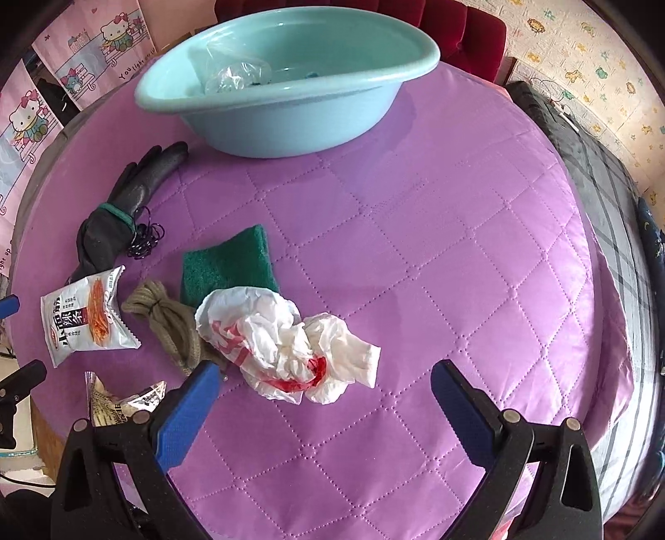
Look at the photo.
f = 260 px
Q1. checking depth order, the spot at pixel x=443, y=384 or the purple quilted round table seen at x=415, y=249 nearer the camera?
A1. The spot at pixel x=443, y=384.

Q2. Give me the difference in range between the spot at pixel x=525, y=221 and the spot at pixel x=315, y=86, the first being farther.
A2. Approx. 0.077 m.

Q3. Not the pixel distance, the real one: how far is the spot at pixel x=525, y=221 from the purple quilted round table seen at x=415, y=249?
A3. Approx. 0.121 m.

